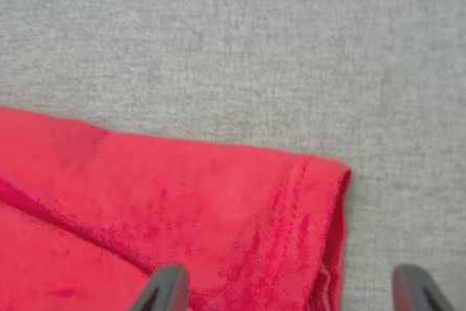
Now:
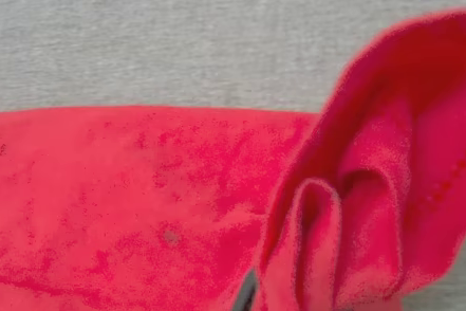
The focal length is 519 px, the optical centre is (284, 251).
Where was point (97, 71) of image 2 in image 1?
[17, 37]
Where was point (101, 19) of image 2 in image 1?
out of view
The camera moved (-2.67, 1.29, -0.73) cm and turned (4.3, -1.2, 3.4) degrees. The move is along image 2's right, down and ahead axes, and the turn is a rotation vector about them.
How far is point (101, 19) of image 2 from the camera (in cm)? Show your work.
In image 1: out of view, so can't triangulate
Depth by eye ≈ 22.4 cm
